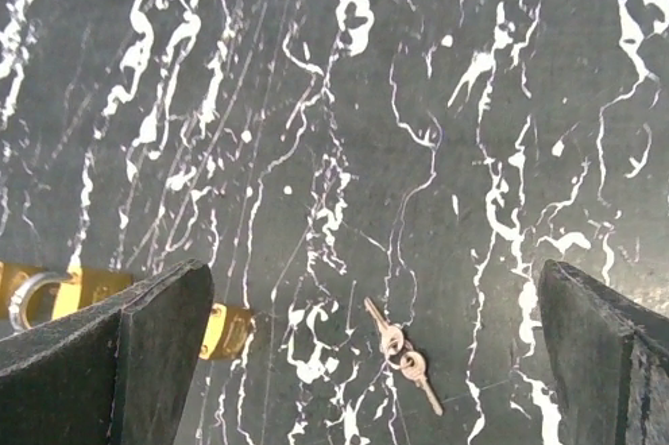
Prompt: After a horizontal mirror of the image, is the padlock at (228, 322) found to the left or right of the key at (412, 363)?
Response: right

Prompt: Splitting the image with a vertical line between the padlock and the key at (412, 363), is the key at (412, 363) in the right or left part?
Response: right

